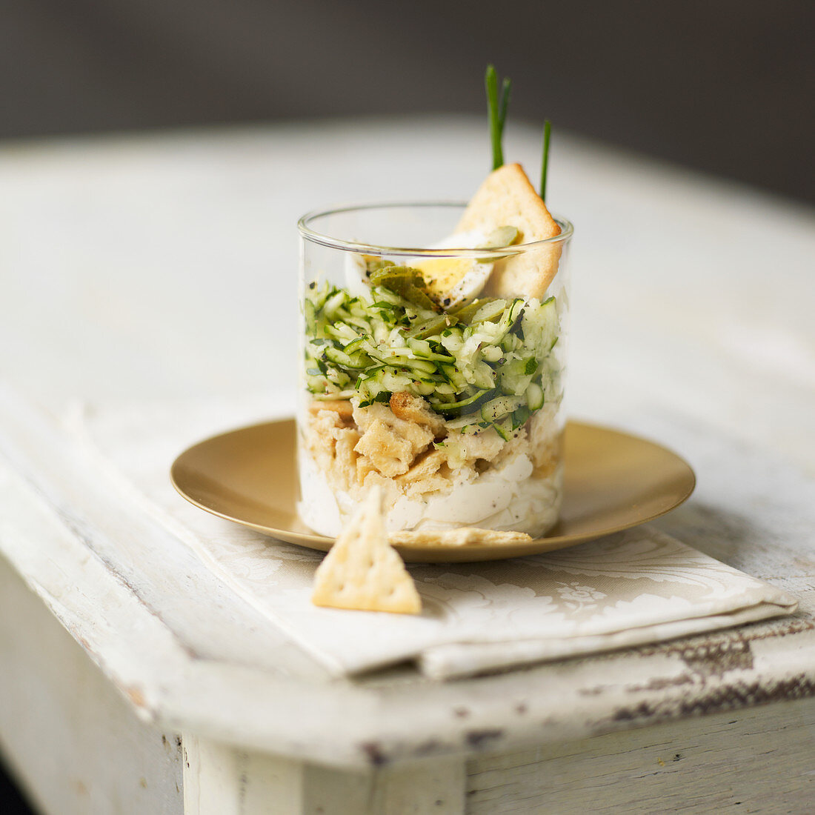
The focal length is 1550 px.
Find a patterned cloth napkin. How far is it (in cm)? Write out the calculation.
Position in the image: (453, 596)
Opposite edges: (90, 454), (790, 610)
Span in pixels = √((790 − 90)² + (610 − 454)²) = 717 px
Actual span ≈ 20.2 cm
Distance from the camera = focal length × actual span ÷ span in pixels = 1550 × 20.2 ÷ 717 = 43.7 cm
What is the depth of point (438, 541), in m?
0.43
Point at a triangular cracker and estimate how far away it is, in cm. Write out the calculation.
Position in the image: (459, 538)
Opposite edges: (388, 536), (531, 538)
Span in pixels = √((531 − 388)² + (538 − 536)²) = 143 px
Actual span ≈ 3.9 cm
Distance from the camera = focal length × actual span ÷ span in pixels = 1550 × 3.9 ÷ 143 = 42.3 cm
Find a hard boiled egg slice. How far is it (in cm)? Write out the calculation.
Position in the image: (462, 270)
Opposite edges: (430, 295), (512, 227)
Span in pixels = √((512 − 430)² + (295 − 227)²) = 107 px
Actual span ≈ 3.1 cm
Distance from the camera = focal length × actual span ÷ span in pixels = 1550 × 3.1 ÷ 107 = 44.9 cm
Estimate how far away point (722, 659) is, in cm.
41.7
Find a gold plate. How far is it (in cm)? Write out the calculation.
Position in the image: (586, 513)
Opposite edges: (174, 484), (692, 488)
Span in pixels = √((692 − 174)² + (488 − 484)²) = 518 px
Actual span ≈ 16.6 cm
Distance from the camera = focal length × actual span ÷ span in pixels = 1550 × 16.6 ÷ 518 = 49.7 cm
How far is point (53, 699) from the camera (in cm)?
59.4
